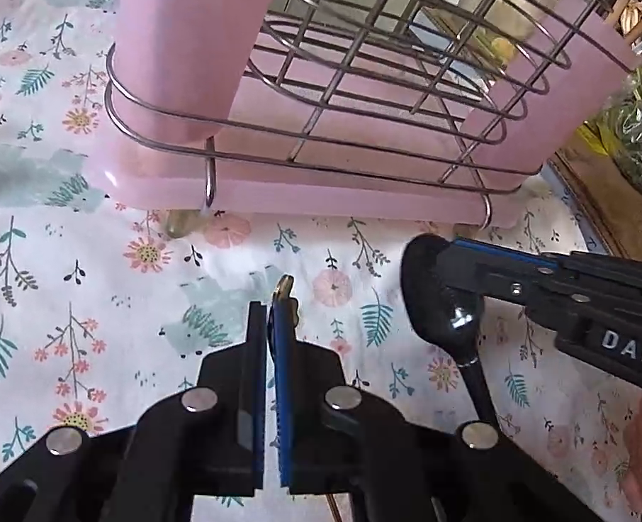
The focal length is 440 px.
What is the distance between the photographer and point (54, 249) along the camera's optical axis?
16.7 cm

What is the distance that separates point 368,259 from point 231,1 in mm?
154

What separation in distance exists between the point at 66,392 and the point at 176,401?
0.313 feet

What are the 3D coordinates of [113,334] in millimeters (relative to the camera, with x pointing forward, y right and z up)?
(160, -82, -32)

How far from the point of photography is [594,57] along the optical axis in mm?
180

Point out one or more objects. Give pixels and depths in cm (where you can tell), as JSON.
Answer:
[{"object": "black spoon", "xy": [452, 311], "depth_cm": 20.3}, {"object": "wire utensil rack", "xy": [417, 6]}, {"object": "pink drip tray", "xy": [310, 194], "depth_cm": 20.7}, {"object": "pink wire rack", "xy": [346, 42]}]

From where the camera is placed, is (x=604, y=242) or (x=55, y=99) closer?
(x=55, y=99)

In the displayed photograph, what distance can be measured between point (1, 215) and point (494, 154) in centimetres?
27.1

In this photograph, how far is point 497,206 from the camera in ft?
0.882

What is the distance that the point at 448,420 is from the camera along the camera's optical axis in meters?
0.210

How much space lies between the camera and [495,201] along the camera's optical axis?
0.879ft

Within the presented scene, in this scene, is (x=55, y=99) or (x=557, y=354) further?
(x=557, y=354)

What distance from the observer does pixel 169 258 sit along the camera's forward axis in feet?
0.640

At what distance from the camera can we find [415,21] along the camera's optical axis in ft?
1.823

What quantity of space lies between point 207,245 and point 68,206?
0.233ft

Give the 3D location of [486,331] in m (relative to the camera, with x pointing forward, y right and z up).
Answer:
(0.252, 0.101, -0.045)

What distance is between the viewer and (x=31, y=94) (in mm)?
196

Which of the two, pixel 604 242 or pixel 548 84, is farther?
pixel 604 242
